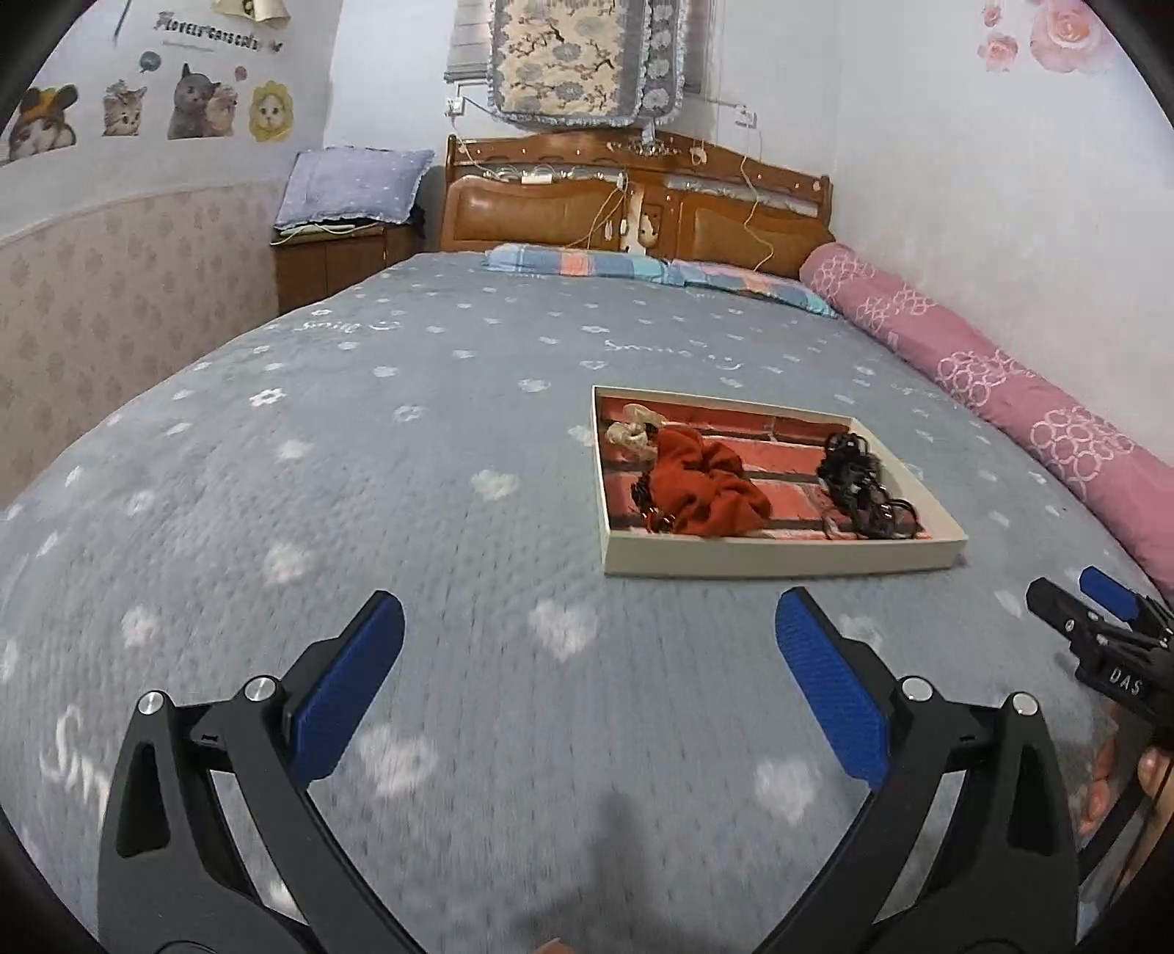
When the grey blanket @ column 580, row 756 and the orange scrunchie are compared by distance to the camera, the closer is the grey blanket.
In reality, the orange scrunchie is 75 mm wide.
